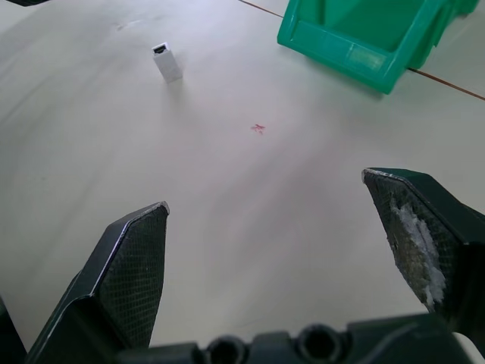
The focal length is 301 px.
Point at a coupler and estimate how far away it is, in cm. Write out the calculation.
Pixel: (166, 60)
Endpoints: (157, 68), (175, 59)
Span in the image = √((175 − 157)² + (68 − 59)²) = 20 px
True span ≈ 2.0 cm
Depth = focal length × true span / span in the image = 301 × 2.0 / 20 = 30.1 cm
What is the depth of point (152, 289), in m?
0.081
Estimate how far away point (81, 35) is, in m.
0.380
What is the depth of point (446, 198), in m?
0.067
